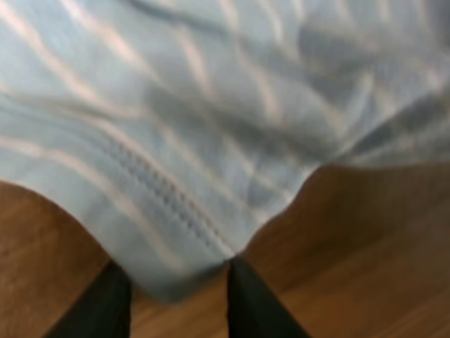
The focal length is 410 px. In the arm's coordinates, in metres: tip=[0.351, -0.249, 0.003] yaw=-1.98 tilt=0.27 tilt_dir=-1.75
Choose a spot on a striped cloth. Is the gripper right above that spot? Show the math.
Striped cloth: pixel (133, 56)
Where the gripper would land: (166, 242)
Error right in the image ≈ -0.007 m
Error up in the image ≈ 0.049 m
Image right, in the arm's axes = (cos(yaw), sin(yaw)) = (cos(-1.98), sin(-1.98)) = (-0.398, -0.917)
Image up, in the arm's axes = (-sin(yaw), cos(yaw)) = (0.917, -0.398)
Move = error right · image right + error up · image up = -0.007 · (-0.398, -0.917) + 0.049 · (0.917, -0.398) = (0.048, -0.013) m
Goal = tip + move = (0.351, -0.249) + (0.048, -0.013) = (0.399, -0.262) m
Length of the move = √(0.048² + (-0.013)²) = 0.050 m
Lined up (within 0.02 m)? 0.050 ≥ 0.02, so no
